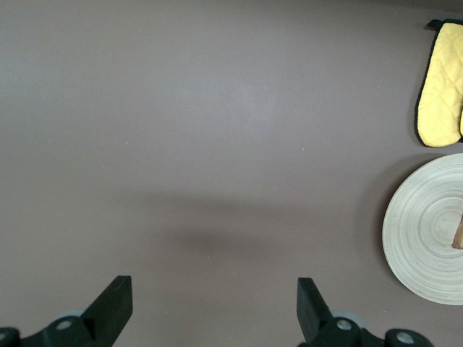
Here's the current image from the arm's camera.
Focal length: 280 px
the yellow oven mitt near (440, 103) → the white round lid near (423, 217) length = 22.3 cm
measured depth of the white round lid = 54.6 cm
